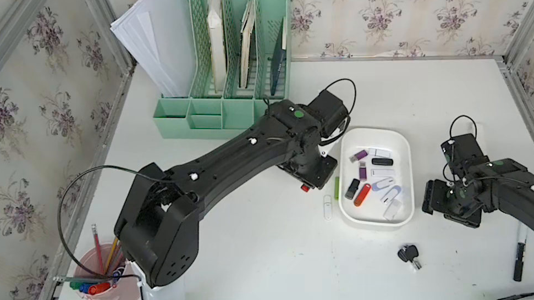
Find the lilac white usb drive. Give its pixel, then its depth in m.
(387, 198), 0.931 m
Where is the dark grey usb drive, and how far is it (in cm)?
(353, 184), 95.5 cm
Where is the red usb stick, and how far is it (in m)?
(359, 199), 0.936 m
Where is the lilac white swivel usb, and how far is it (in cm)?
(376, 185), 95.6 cm
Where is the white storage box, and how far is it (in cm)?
(376, 181), 96.3 cm
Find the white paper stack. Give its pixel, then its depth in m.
(157, 29), 0.966 m
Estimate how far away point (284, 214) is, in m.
0.917
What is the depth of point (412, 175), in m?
0.907
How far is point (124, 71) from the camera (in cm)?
125.7
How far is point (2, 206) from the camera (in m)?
0.761
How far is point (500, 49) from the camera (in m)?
1.267
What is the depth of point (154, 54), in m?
0.978
